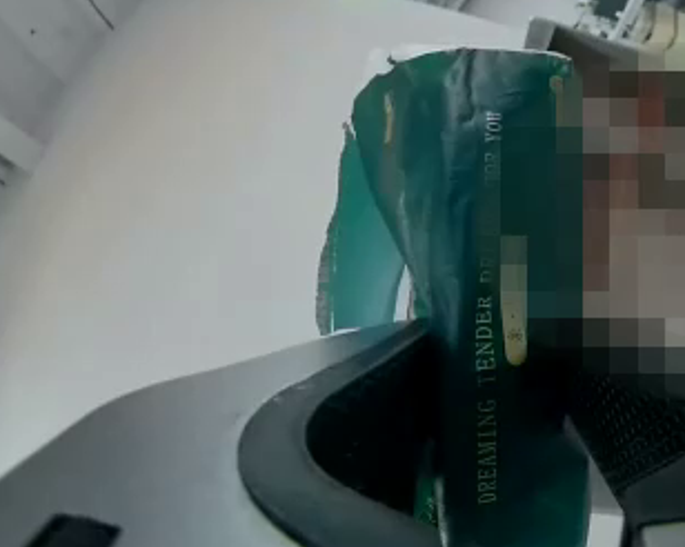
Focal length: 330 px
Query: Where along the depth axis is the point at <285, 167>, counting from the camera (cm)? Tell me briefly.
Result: The estimated depth of the point at <285, 167> from the camera is 74.7 cm.
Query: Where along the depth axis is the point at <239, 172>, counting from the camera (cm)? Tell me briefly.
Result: The estimated depth of the point at <239, 172> from the camera is 78.4 cm.
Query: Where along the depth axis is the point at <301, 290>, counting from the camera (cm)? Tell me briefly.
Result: The estimated depth of the point at <301, 290> from the camera is 69.0 cm.
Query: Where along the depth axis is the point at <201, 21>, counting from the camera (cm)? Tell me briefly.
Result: The estimated depth of the point at <201, 21> from the camera is 96.4 cm.
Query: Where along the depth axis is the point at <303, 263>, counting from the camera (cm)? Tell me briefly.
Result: The estimated depth of the point at <303, 263> from the camera is 69.7 cm.
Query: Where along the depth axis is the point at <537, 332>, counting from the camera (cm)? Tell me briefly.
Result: The estimated depth of the point at <537, 332> from the camera is 7.9 cm.
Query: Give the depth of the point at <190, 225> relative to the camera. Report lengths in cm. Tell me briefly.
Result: From where the picture was taken, the point at <190, 225> is about 80.1 cm away.
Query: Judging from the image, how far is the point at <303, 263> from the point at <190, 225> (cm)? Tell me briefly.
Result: A string stretched from the point at <303, 263> to the point at <190, 225> would measure 29.7 cm.
